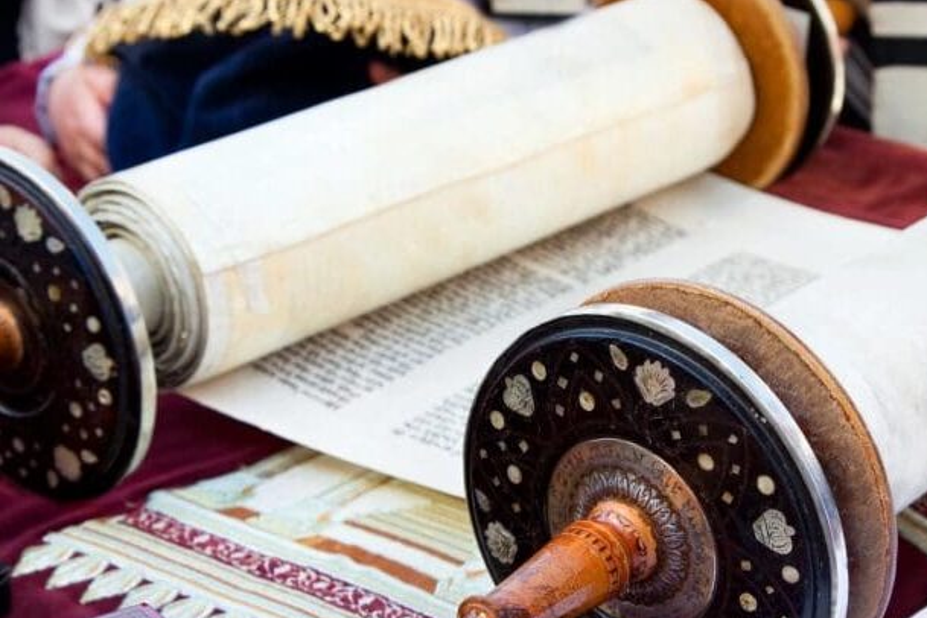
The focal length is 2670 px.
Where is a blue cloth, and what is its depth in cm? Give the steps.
Location: (219, 89)
Edges: (107, 119), (372, 52)
Size in pixels = sqrt((372 - 107)^2 + (119 - 52)^2) = 273 px
Real size ≈ 18.7 cm
Distance from the camera = focal length * real size / size in pixels = 2670 * 18.7 / 273 = 182.9 cm
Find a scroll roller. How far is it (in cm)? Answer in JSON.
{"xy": [813, 423], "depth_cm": 117.9}
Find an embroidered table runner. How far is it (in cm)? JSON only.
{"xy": [299, 573], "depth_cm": 138.3}
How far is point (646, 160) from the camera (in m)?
1.78
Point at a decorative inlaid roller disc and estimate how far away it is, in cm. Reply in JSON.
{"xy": [685, 468], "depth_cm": 119.0}
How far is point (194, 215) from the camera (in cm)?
149.7
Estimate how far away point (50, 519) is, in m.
1.44
